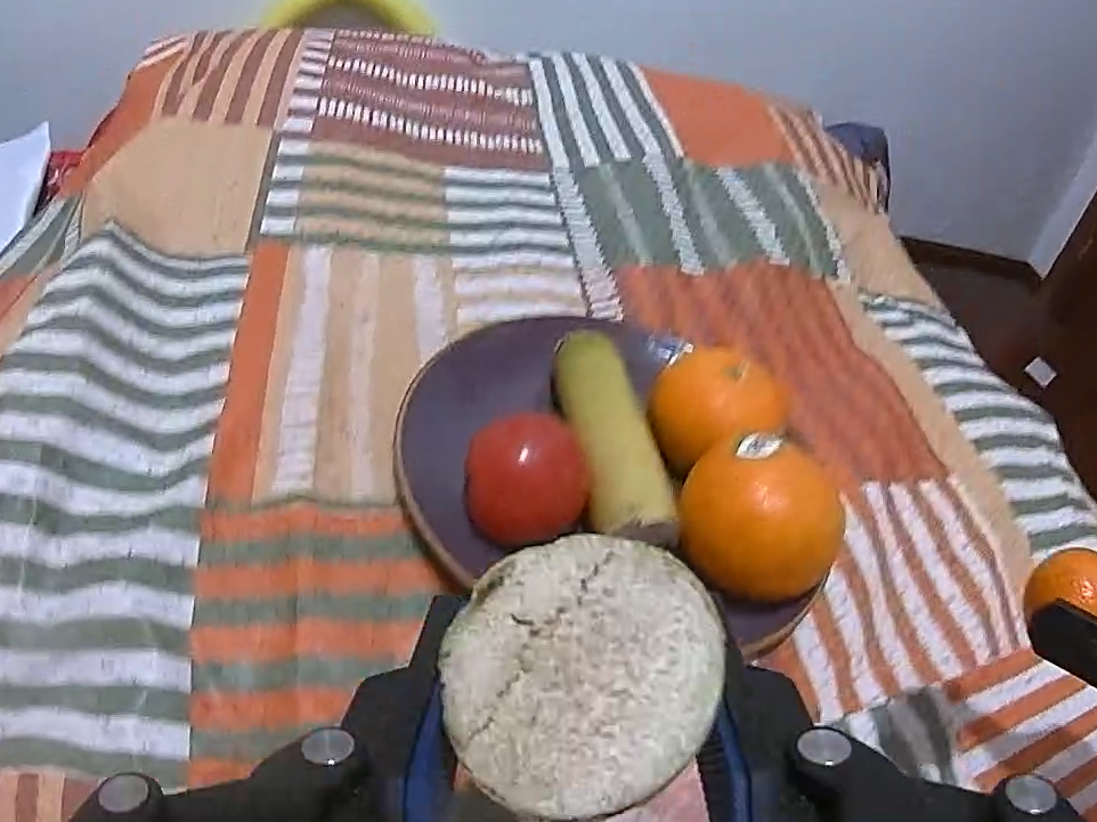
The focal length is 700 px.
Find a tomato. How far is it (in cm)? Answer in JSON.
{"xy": [523, 465], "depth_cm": 24.8}
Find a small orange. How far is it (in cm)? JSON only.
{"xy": [758, 511], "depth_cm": 24.8}
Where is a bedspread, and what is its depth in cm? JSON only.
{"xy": [99, 527], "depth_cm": 22.4}
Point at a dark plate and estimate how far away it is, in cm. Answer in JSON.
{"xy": [498, 373], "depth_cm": 32.2}
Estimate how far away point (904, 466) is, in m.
0.362
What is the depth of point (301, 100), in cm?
43.3
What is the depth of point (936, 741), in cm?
25.3
